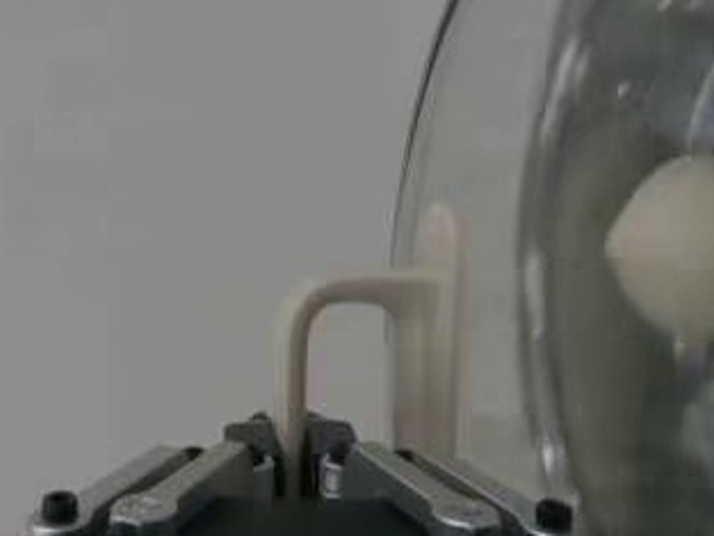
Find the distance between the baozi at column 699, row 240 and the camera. 11.6 inches or so.
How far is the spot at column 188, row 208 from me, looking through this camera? Depth: 19.9 inches.
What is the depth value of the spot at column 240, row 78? 20.0 inches or so.
